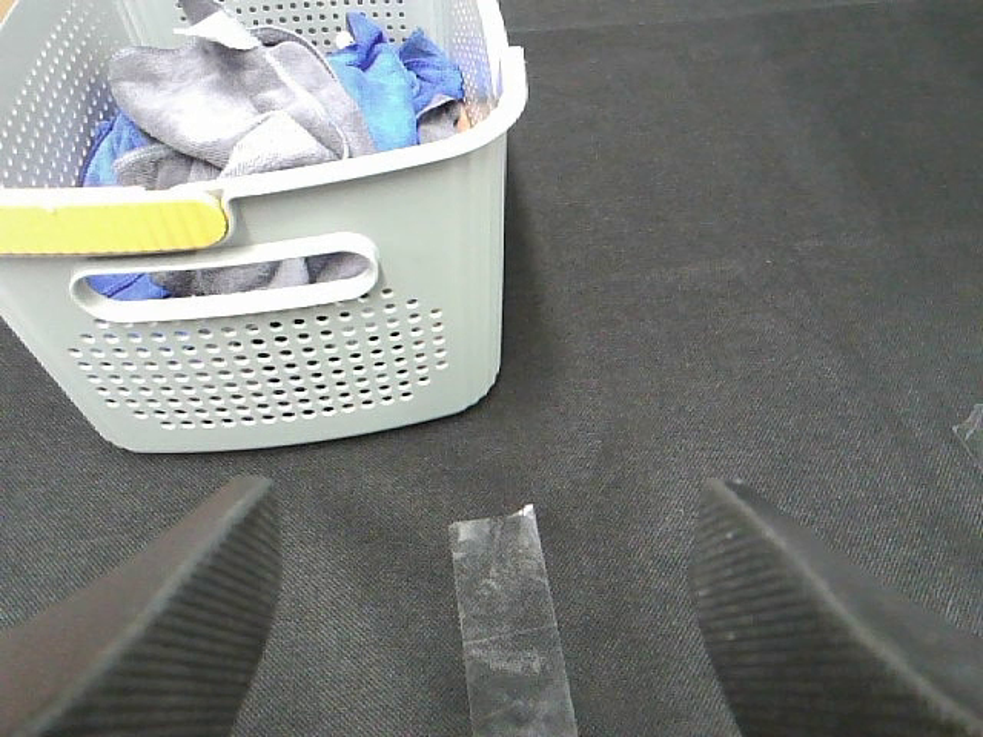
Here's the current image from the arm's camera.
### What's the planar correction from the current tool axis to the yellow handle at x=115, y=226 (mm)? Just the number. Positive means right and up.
(-132, 11)

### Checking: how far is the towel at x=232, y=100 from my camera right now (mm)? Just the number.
446

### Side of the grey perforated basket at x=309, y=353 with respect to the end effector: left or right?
left

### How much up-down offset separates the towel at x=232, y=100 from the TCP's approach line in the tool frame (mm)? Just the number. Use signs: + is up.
42

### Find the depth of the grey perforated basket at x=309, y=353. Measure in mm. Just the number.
359

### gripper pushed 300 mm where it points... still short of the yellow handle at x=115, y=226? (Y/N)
N

